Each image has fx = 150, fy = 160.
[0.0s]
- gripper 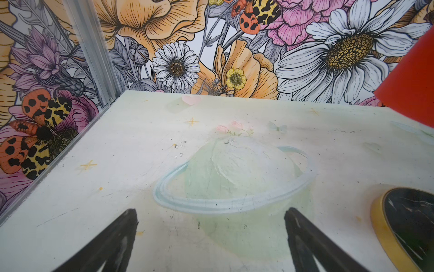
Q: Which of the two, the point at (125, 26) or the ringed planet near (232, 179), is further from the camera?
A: The point at (125, 26) is further away.
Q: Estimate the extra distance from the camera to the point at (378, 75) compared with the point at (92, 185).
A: My estimate is 20.5 centimeters.
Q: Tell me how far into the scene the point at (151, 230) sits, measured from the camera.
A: 18.3 centimeters from the camera.
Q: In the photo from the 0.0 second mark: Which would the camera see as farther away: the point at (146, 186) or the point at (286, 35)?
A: The point at (286, 35) is the farther one.
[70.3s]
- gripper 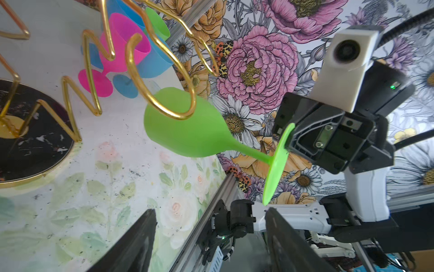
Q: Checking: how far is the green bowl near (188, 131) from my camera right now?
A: 17.6 centimeters from the camera.
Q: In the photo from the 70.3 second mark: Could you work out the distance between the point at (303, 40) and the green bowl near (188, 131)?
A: Straight line: 65.8 centimeters.
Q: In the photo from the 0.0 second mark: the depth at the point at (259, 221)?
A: Around 19.8 centimeters.
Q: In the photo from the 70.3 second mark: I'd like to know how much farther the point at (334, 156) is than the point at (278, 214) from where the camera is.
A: Approximately 9.9 centimeters.
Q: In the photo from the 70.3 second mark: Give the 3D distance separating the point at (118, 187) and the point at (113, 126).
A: Estimated: 13.8 centimeters.
